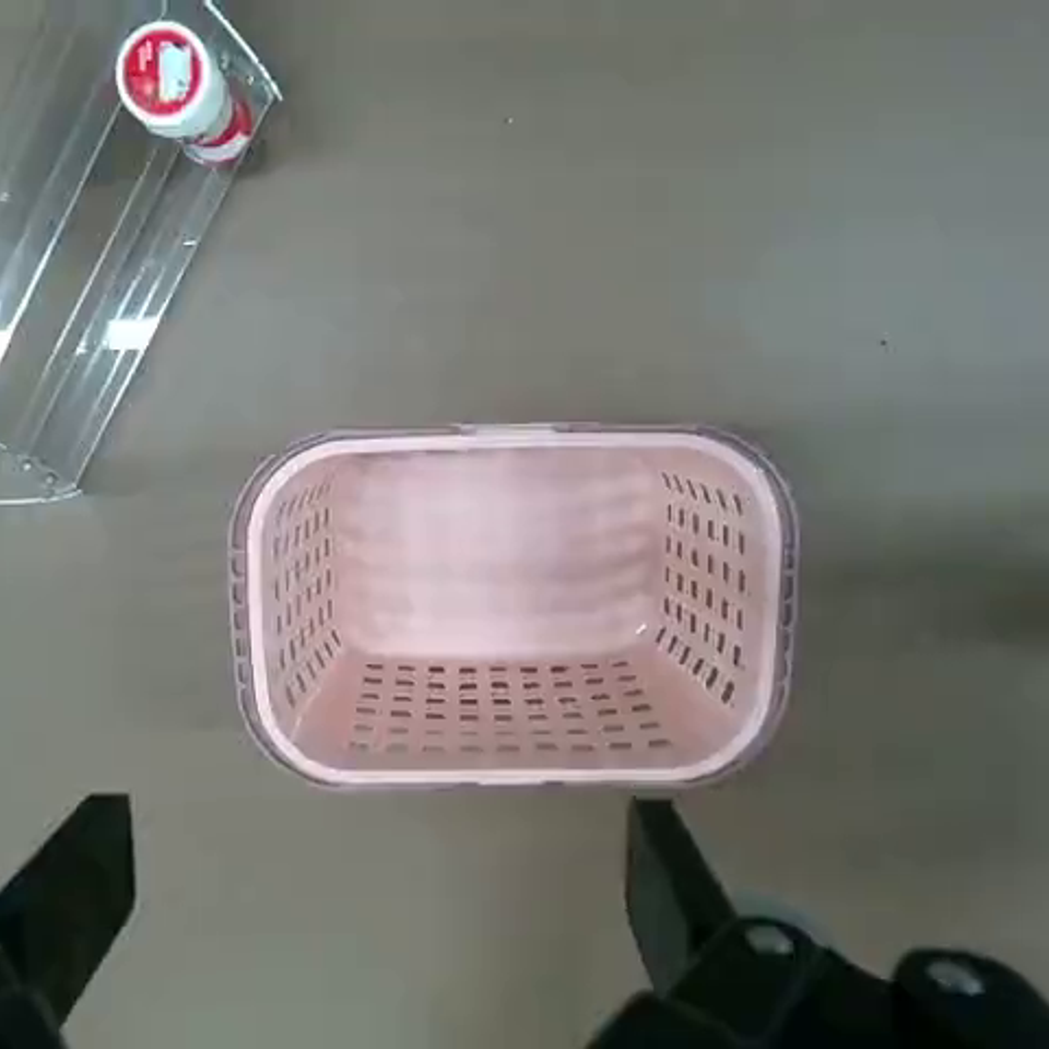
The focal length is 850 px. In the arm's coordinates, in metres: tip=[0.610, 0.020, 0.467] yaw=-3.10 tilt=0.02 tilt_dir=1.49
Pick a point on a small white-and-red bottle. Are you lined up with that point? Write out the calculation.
Small white-and-red bottle: pixel (180, 90)
Spot straight below the gripper: (431, 510)
Gap right in the image ≈ -0.134 m
Gap up in the image ≈ 0.249 m
Image right, in the arm's axes = (cos(yaw), sin(yaw)) = (cos(-3.10), sin(-3.10)) = (-0.999, -0.042)
Image up, in the arm's axes = (-sin(yaw), cos(yaw)) = (0.042, -0.999)
Move = gap right × image right + gap up × image up = -0.134 × (-0.999, -0.042) + 0.249 × (0.042, -0.999) = (0.144, -0.243) m
Goal = tip + move = (0.610, 0.020) + (0.144, -0.243) = (0.754, -0.223) m
Distance to move = √(0.144² + (-0.243)²) = 0.282 m
Lined up (within 0.02 m)? 0.282 ≥ 0.02, so no
